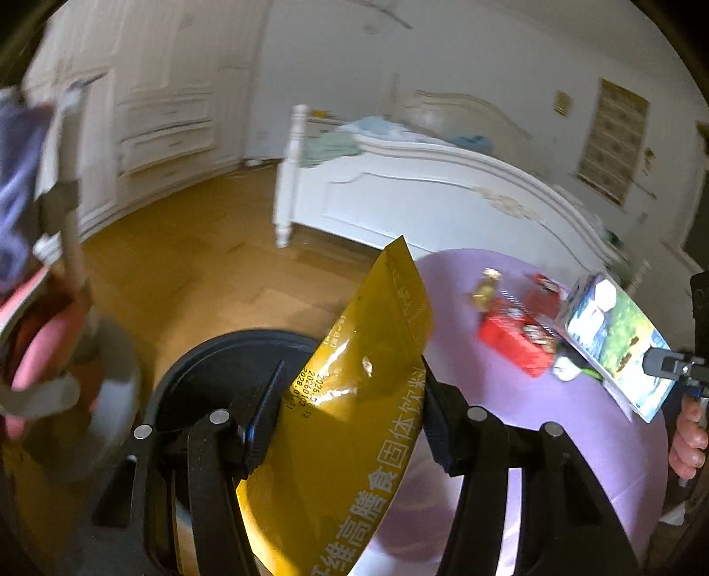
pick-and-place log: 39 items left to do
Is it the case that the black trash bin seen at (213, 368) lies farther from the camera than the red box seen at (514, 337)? Yes
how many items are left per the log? There are 39 items left to do.
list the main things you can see A yellow packet, a black round bin, a round table with a red box and other items, a white bed, white cabinets and a wooden floor.
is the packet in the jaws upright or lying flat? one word Upright
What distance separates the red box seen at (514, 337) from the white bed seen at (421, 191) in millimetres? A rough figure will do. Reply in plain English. The estimated distance from the white bed seen at (421, 191) to the red box seen at (514, 337) is 925 millimeters.
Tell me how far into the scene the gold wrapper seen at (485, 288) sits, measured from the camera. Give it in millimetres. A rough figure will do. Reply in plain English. In this image, the depth of the gold wrapper seen at (485, 288) is roughly 321 millimeters.
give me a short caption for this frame A gripper holds up a shiny yellow packet in a bedroom with a round table.
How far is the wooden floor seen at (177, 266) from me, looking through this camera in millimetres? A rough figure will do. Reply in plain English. The wooden floor seen at (177, 266) is at a depth of 1063 millimeters.
